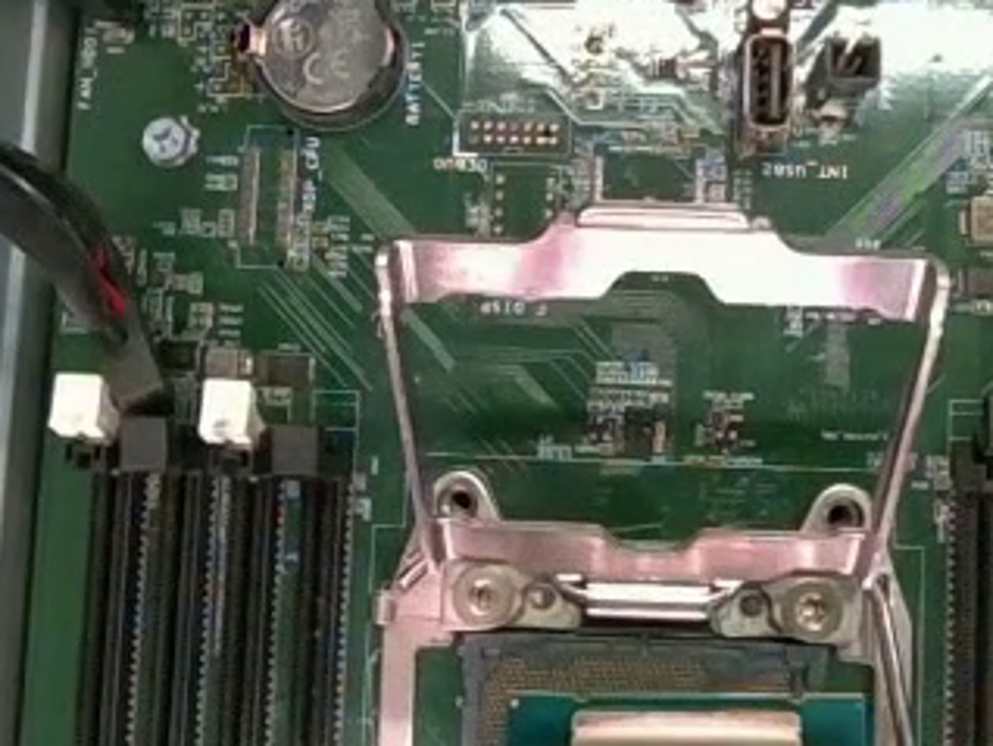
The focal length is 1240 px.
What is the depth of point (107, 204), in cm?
18.6
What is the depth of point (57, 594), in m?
0.177
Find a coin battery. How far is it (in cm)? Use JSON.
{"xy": [335, 51], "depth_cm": 18.1}
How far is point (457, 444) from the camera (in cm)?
18.1
